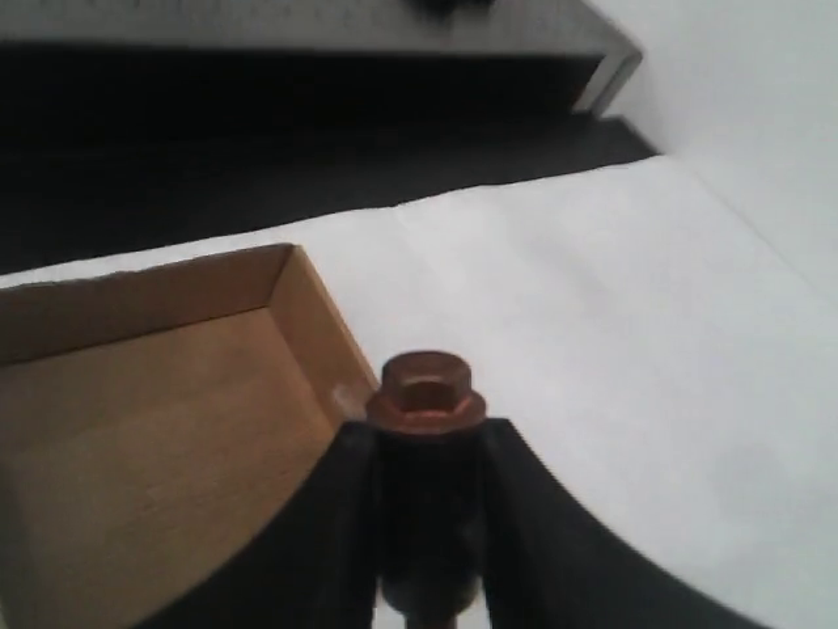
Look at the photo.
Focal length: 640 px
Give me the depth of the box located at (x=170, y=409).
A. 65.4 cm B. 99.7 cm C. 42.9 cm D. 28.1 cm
D
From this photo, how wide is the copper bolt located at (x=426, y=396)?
1.7 cm
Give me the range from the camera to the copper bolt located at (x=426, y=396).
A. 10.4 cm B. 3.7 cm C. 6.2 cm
A
